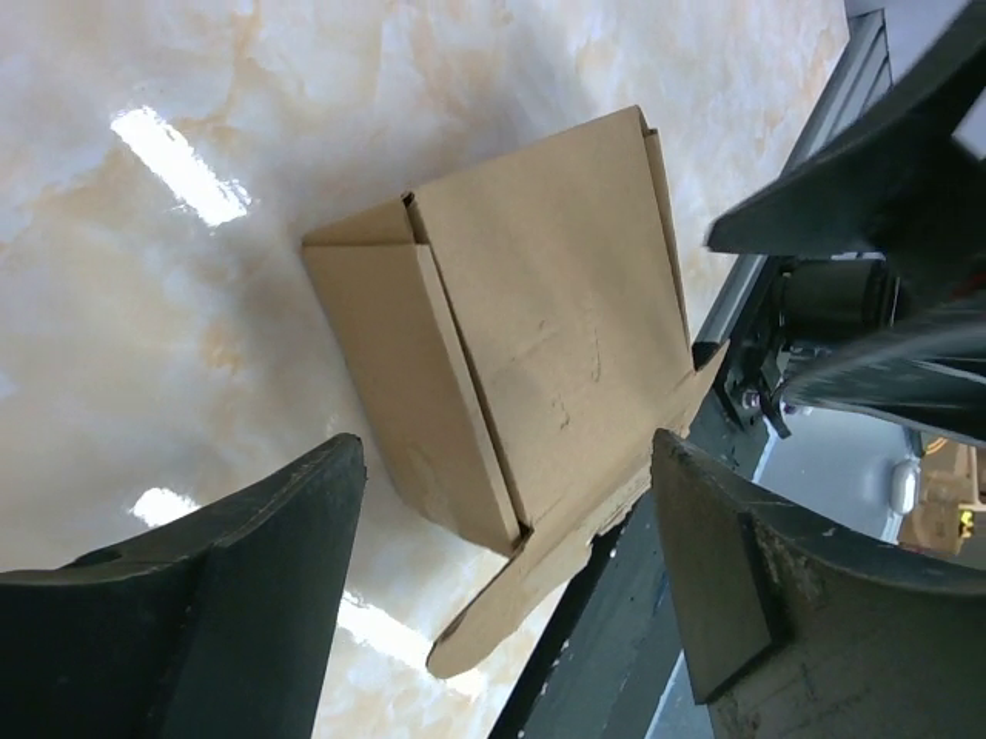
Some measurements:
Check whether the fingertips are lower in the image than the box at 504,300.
yes
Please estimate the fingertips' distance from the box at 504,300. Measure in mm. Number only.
40
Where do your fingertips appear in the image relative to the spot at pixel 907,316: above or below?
below
